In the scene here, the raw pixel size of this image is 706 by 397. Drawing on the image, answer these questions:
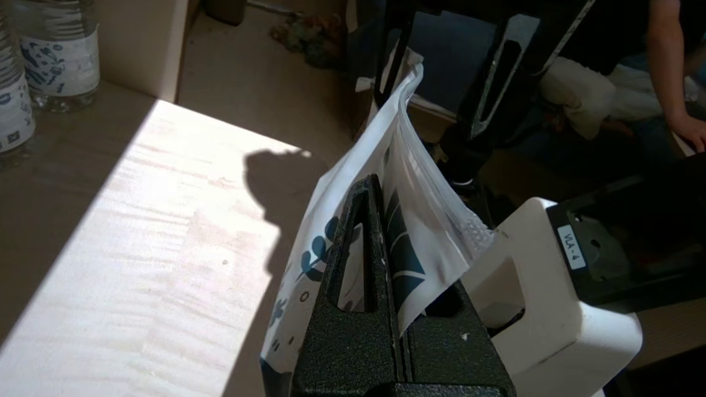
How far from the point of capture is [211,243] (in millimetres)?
353

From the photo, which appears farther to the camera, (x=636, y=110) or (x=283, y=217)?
(x=636, y=110)

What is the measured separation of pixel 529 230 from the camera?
0.37m

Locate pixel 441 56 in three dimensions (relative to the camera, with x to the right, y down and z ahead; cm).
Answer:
(31.2, -50.5, 144.2)

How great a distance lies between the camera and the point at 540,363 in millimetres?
321

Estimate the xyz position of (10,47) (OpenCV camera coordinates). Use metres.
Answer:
(-0.230, -0.101, 0.264)

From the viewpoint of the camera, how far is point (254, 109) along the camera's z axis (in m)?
1.70

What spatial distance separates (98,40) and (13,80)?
0.13 meters

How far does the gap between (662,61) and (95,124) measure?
1417 millimetres

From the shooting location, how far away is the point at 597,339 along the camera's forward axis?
29.6 cm

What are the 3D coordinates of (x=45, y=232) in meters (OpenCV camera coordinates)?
(-0.236, 0.026, 0.300)

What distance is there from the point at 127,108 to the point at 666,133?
1.37 m

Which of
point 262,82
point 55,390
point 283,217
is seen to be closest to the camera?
point 55,390

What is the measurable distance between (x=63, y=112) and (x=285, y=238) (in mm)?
239

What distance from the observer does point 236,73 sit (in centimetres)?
178.2

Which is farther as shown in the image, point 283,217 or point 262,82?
point 262,82

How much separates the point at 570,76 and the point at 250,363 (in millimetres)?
1546

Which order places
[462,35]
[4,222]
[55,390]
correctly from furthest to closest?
[462,35], [4,222], [55,390]

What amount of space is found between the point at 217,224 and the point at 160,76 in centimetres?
17.4

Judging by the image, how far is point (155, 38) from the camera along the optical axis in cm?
38.0

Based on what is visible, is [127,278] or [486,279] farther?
[486,279]

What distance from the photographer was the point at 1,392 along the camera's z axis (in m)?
0.23

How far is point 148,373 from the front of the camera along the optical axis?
0.894 feet
